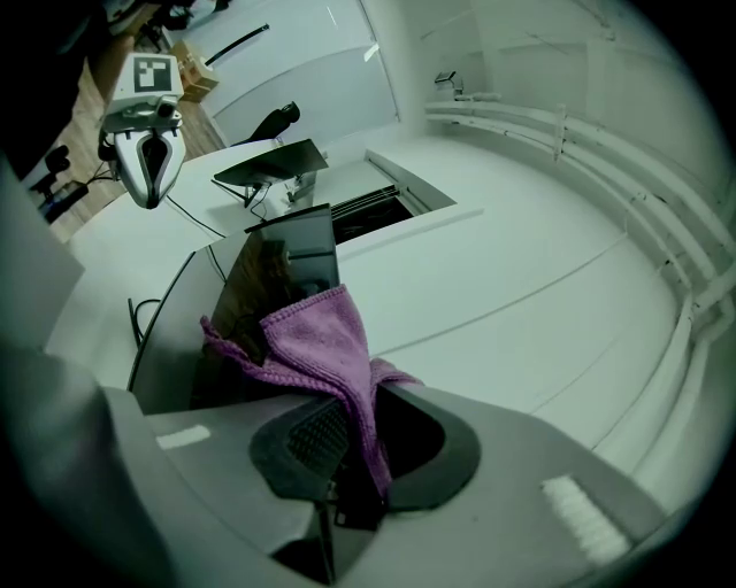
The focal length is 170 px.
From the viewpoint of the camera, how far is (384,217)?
1.562 m

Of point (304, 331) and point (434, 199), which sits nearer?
point (304, 331)

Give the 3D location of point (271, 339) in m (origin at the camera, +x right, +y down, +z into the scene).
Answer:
(-0.050, 0.024, 0.084)

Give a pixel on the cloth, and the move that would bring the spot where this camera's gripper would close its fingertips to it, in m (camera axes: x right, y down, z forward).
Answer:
(313, 357), offset (-0.022, -0.019, -0.019)

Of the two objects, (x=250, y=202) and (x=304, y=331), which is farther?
(x=250, y=202)

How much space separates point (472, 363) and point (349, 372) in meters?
0.465

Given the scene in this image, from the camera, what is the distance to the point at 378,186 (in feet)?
5.034

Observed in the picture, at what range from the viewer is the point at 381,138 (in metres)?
2.043

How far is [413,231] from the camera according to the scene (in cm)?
76.1

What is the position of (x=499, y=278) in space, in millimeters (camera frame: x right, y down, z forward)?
(465, -54, 524)

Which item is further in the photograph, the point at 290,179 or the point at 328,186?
the point at 328,186

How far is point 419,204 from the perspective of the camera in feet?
3.923

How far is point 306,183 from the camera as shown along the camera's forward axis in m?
1.648

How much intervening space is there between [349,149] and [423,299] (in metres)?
2.664

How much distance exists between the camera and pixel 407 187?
1.353 m

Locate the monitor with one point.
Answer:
(277, 281)

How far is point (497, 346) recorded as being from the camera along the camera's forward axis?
41.6 centimetres

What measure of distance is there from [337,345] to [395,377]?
0.133 feet

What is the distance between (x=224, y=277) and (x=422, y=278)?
0.578 metres
